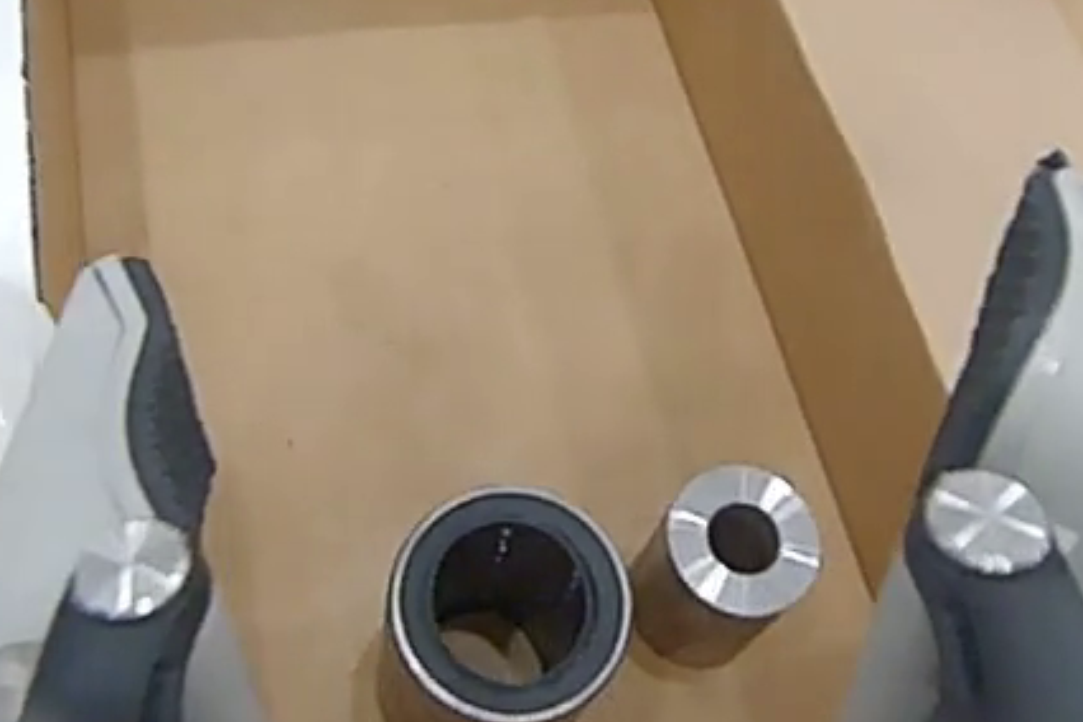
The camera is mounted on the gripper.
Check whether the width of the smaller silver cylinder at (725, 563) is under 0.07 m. yes
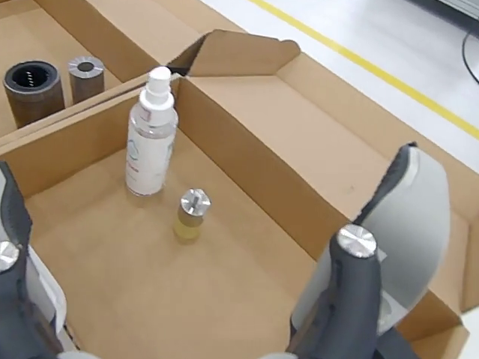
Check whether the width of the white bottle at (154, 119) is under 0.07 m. yes
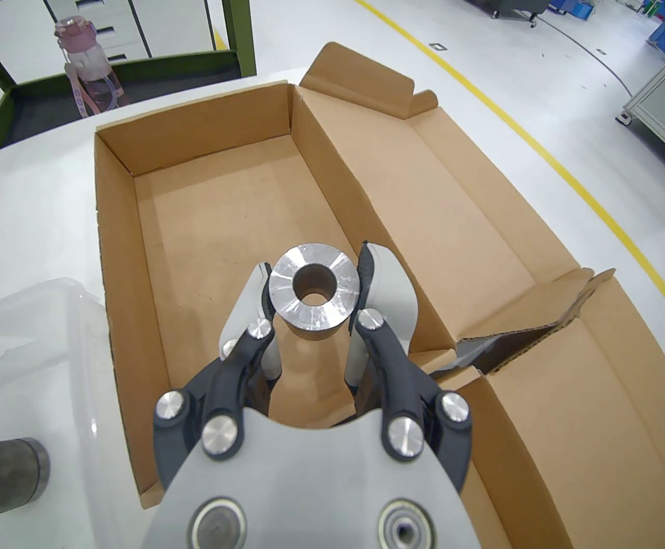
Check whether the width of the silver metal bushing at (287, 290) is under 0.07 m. yes
